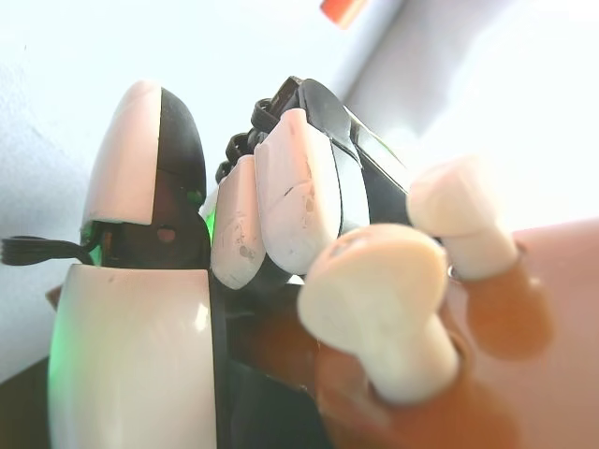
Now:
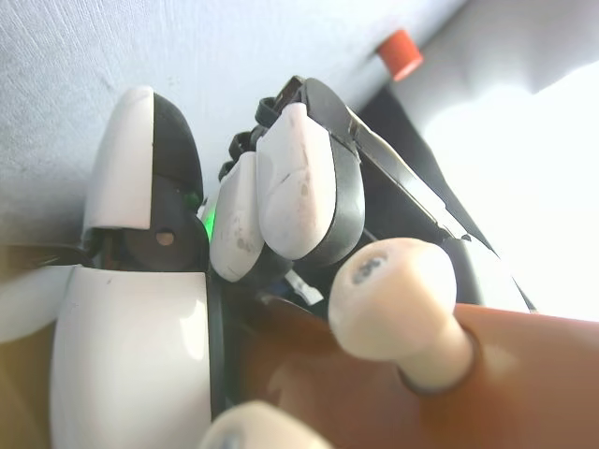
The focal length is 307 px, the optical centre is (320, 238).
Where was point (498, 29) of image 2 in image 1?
[381, 96]
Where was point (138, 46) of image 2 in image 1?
[55, 106]
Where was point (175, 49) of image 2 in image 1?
[85, 109]
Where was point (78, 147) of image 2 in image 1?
[19, 178]
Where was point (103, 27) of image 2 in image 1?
[28, 94]
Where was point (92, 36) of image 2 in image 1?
[20, 99]
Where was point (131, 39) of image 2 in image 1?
[49, 102]
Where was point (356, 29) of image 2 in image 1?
[248, 99]
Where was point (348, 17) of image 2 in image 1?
[235, 90]
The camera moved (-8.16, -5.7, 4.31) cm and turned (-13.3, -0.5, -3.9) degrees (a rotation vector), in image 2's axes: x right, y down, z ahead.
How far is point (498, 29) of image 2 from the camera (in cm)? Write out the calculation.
In image 1: (381, 96)
Lens distortion: small
Without the rotation = (381, 96) rotated by (13.3, 0.5, 3.9) degrees = (407, 2)
Parallax in x = 407 - 498 = -91 px
Pixels from centre = 407 - 320 = 87 px
Depth = (focal length * move right - pixels from centre * move ahead) / parallax = (307 * (-8.16) - 87 * 4.31) / (-91) = (-2505.12 - 374.97) / (-91) = -2880.09 / (-91) = 31.6 cm
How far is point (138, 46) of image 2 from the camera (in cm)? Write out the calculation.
In image 1: (55, 106)
Lens distortion: small
Without the rotation = (55, 106) rotated by (13.3, 0.5, 3.9) degrees = (34, -10)
Parallax in x = 34 - 138 = -104 px
Pixels from centre = 34 - 320 = -286 px
Depth = (focal length * move right - pixels from centre * move ahead) / parallax = (307 * (-8.16) - (-286) * 4.31) / (-104) = (-2505.12 - (-1232.66)) / (-104) = -1272.46 / (-104) = 12.2 cm
